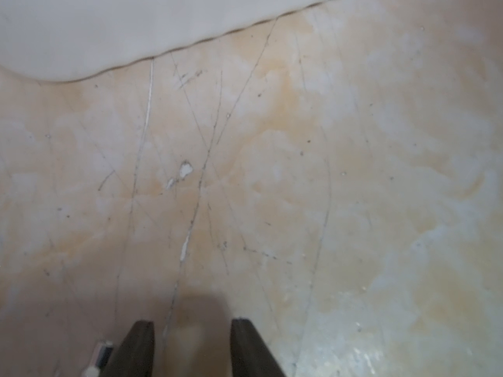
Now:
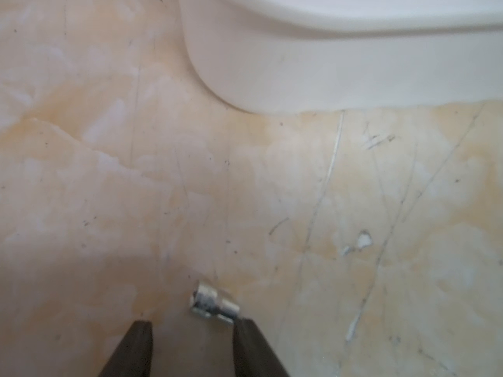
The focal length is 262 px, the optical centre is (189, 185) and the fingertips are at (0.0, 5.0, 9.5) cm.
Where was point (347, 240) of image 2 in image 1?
[171, 174]
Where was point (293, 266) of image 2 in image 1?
[124, 212]
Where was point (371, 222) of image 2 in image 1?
[189, 152]
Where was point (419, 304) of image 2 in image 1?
[239, 210]
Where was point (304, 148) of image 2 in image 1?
[121, 103]
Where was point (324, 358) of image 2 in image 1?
[163, 283]
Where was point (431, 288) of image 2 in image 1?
[247, 192]
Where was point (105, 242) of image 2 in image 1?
out of view
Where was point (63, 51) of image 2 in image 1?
out of view
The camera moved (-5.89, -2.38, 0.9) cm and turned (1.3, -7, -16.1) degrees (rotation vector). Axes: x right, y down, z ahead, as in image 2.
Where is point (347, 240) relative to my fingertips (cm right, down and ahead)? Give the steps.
Match in image 1: (171, 174)
Lens distortion: small
Corrected for the turn = (171, 174) rotated by (-1.3, 7, 16.1) degrees = (206, 180)
Parallax in x = 206 - 347 = -141 px
Pixels from centre = 206 - 189 = 17 px
Depth = (focal length × move right - pixels from centre × move ahead) / parallax = (262 × (-5.89) - 17 × 0.9) / (-141) = (-1543.18 - 15.3) / (-141) = -1558.48 / (-141) = 11.1 cm
Right of the camera = (x - centre x) × depth / focal length = (347 - 189) × 11.1 / 262 = 6.7 cm
Down from the camera = (y - centre y) × depth / focal length = (240 - 185) × 11.1 / 262 = 2.3 cm
From the fingertips = (right, down, depth) - fingertips = (6.7, 2.3, 11.1) - (0.0, 5.0, 9.5) = (6.7, -2.7, 1.6) cm
Would closing now pinch that exact spot? no
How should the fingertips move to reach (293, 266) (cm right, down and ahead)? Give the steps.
Match in image 1: (124, 212)
Lens distortion: small
Corrected for the turn = (124, 212) rotated by (-1.3, 7, 16.1) degrees = (151, 203)
Parallax in x = 151 - 293 = -142 px
Pixels from centre = 151 - 189 = -38 px
Depth = (focal length × move right - pixels from centre × move ahead) / parallax = (262 × (-5.89) - (-38) × 0.9) / (-142) = (-1543.18 - (-34.2)) / (-142) = -1508.98 / (-142) = 10.6 cm
Right of the camera ≈ 4.2 cm
Down from the camera ≈ 3.0 cm
From the fingertips = (right, down, depth) - fingertips = (4.2, 3.0, 10.6) - (0.0, 5.0, 9.5) = (4.2, -2.0, 1.1) cm
Would closing now pinch that exact spot? no
